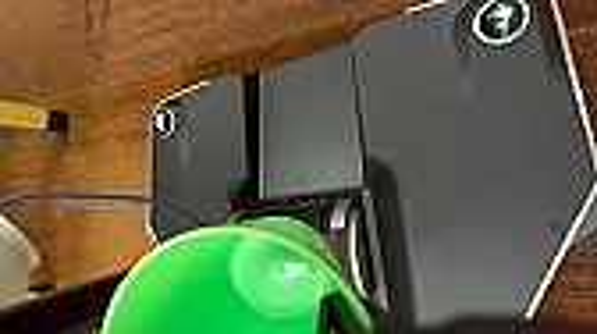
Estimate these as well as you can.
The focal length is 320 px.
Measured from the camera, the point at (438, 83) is 15 in away.
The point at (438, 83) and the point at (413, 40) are 3 in apart.
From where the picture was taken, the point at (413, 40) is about 16 in away.
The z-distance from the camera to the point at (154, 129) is 25 in.
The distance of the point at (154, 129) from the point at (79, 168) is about 20 in.
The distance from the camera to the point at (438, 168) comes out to 15 in.
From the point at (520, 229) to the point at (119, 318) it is 15 in.
